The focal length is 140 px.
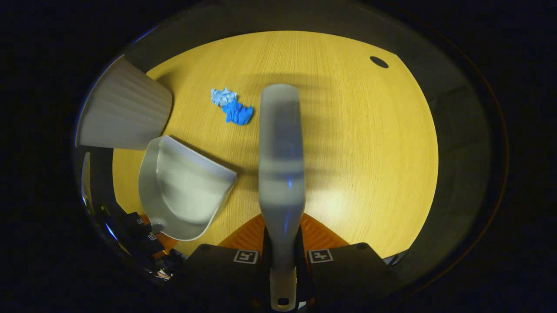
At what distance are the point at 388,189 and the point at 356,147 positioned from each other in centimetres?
10.5

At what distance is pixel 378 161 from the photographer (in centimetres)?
17.9

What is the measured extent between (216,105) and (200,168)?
123mm

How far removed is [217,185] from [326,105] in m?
0.22

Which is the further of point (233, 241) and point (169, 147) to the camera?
point (169, 147)

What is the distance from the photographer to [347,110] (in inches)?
7.22

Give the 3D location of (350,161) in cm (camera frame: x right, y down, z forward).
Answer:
(10.4, 0.2, 18.4)

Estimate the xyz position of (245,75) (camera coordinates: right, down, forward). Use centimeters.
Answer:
(-6.2, -17.2, 20.3)

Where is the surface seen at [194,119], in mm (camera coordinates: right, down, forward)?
(-155, -84, 211)

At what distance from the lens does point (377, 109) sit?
7.00 inches

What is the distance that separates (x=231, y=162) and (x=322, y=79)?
0.21m

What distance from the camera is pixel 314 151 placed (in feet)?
0.62

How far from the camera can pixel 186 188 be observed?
0.685 feet

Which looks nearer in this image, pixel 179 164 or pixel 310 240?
pixel 310 240

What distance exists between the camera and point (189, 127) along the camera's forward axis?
0.21 meters

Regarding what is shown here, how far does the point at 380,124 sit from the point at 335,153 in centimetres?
10.2

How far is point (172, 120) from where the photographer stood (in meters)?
0.22

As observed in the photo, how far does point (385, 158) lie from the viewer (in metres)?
0.18

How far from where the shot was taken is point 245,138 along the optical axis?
20.0 centimetres

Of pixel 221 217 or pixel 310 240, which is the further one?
pixel 221 217
